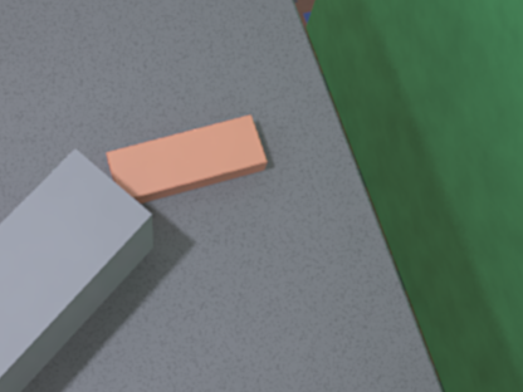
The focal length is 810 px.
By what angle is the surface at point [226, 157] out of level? 0°
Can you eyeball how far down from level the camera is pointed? 72°
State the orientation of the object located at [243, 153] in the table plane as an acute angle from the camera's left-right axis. 18°
